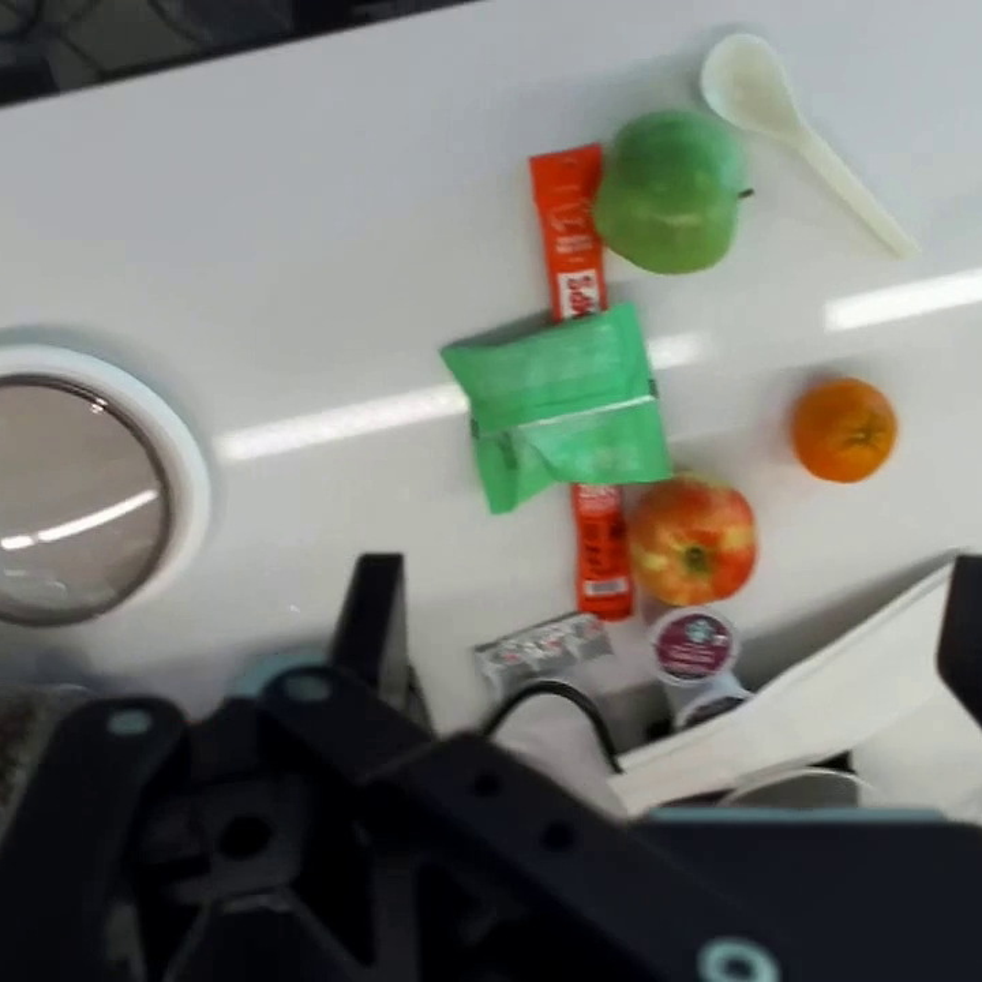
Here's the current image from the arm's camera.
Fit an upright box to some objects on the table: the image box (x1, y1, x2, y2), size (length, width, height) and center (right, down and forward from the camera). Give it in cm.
- green apple: [593, 110, 746, 274]; [6.7, 5.8, 6.3]; [7.7, -13.8, 45.7] cm
- red apple: [629, 472, 756, 606]; [6.2, 5.8, 5.6]; [10.1, 1.9, 52.6] cm
- orange fruit: [791, 378, 897, 483]; [5.0, 4.3, 3.7]; [17.9, -3.4, 52.0] cm

